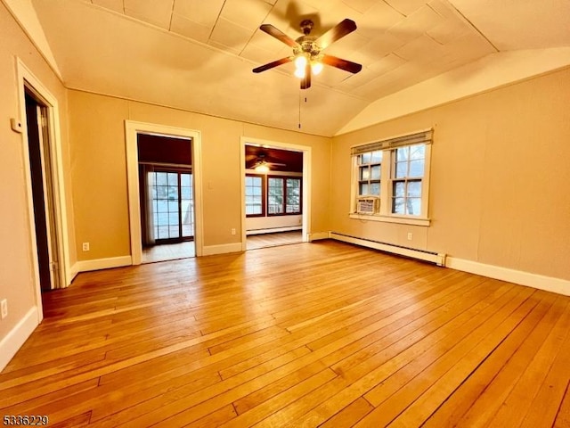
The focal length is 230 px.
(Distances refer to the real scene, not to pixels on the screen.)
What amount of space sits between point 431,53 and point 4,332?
194 inches

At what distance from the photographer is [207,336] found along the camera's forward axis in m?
1.84

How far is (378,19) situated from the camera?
2.47 meters

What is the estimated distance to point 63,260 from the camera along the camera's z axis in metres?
2.77

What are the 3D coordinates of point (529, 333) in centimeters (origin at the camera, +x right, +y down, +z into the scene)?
(199, 97, 190)

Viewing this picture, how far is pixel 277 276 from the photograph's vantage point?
126 inches

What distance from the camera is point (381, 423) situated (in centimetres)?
113

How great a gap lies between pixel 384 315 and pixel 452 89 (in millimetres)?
3425

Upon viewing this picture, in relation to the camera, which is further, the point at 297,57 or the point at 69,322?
the point at 297,57

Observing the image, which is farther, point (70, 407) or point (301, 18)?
point (301, 18)

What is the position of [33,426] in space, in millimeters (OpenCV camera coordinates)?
(-1201, 1014, 1114)

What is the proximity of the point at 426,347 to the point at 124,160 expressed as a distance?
4292 mm

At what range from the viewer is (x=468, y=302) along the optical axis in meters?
2.43

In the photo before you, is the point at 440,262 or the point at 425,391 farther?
the point at 440,262

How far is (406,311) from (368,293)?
1.53ft

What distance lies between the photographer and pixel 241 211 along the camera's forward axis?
4.62m

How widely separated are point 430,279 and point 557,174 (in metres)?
1.82

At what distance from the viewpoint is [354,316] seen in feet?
7.03

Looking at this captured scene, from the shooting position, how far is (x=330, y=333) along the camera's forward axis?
189cm

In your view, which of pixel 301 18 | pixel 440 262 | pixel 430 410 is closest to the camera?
pixel 430 410

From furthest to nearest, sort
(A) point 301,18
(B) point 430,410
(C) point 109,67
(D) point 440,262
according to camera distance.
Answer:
(D) point 440,262 > (C) point 109,67 > (A) point 301,18 > (B) point 430,410

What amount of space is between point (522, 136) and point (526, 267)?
1621 millimetres

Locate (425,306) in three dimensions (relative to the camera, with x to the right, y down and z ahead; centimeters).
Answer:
(141, 93, 235)
